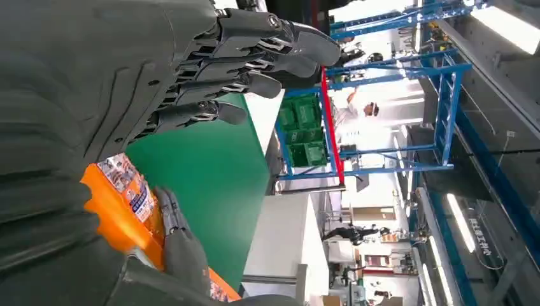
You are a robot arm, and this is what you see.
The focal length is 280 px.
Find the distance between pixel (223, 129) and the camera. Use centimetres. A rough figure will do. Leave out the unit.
66
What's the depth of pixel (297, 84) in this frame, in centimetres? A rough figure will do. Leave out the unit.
96
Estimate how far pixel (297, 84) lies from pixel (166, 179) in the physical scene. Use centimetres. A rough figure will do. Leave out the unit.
64
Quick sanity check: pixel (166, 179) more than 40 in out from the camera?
No.
